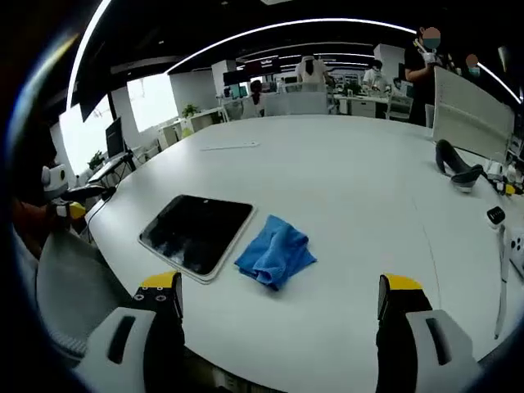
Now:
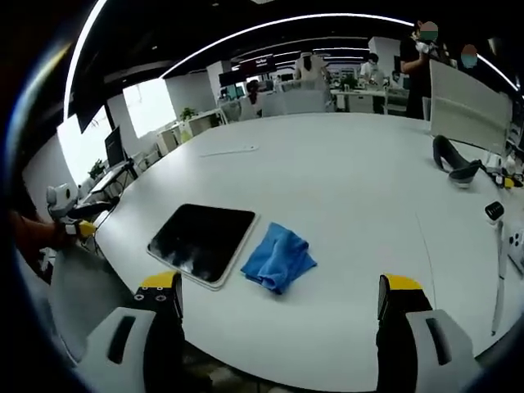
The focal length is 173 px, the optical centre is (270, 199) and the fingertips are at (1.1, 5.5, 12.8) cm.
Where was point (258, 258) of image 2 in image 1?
[254, 251]
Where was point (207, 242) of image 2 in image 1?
[201, 234]
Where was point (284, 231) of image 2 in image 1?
[283, 224]
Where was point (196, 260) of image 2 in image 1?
[187, 252]
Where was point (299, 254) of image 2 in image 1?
[297, 248]
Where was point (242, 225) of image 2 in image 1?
[239, 218]
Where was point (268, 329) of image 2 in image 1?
[261, 328]
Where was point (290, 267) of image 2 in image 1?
[288, 261]
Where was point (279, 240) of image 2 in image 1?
[277, 233]
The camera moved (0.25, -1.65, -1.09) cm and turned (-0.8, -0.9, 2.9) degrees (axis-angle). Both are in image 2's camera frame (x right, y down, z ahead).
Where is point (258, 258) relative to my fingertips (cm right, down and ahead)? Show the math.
In image 1: (254, 251)
Lens distortion: small
With the camera's turn undone = (254, 251) rotated by (0.8, 0.9, -2.9) degrees = (259, 249)
Shift in y = 249 - 258 = -9 px, too small to triangulate
Depth ≈ 24.2 cm
Right of the camera ≈ -1.7 cm
Down from the camera ≈ 8.6 cm
From the fingertips = (right, down, depth) - fingertips = (-1.7, 8.6, 24.2) - (1.1, 5.5, 12.8) = (-2.8, 3.1, 11.4) cm
If I closed now, would that point be between the fingertips? no
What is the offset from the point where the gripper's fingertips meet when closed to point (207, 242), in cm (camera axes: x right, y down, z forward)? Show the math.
In image 1: (201, 234)
Lens distortion: small
With the camera's turn undone = (201, 234) rotated by (0.8, 0.9, -2.9) degrees = (206, 235)
Shift in y = 235 - 242 = -7 px, too small to triangulate
Depth ≈ 28.9 cm
Right of the camera ≈ -11.2 cm
Down from the camera ≈ 7.8 cm
From the fingertips = (right, down, depth) - fingertips = (-11.2, 7.8, 28.9) - (1.1, 5.5, 12.8) = (-12.3, 2.3, 16.1) cm
If I closed now, would that point be between the fingertips? no
